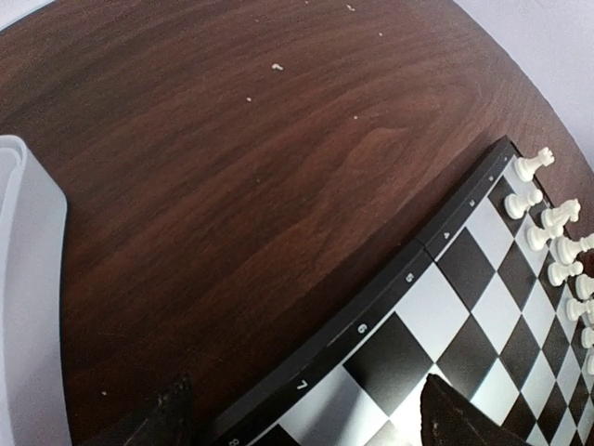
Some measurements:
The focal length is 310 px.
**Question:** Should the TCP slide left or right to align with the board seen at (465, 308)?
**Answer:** right

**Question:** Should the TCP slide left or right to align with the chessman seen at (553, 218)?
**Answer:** right

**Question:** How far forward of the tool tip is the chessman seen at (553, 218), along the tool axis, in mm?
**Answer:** 95 millimetres

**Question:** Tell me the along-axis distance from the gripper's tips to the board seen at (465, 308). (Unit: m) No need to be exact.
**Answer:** 0.04 metres

